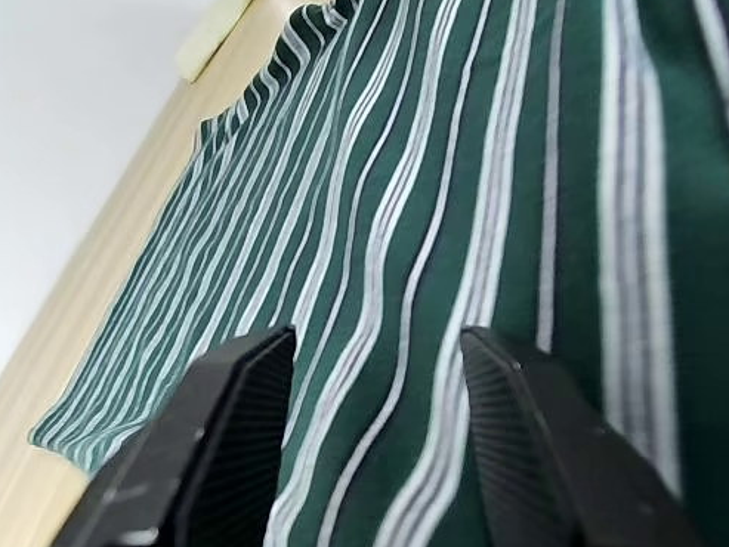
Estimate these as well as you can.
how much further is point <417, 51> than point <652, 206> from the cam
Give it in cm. approximately 13.2 cm
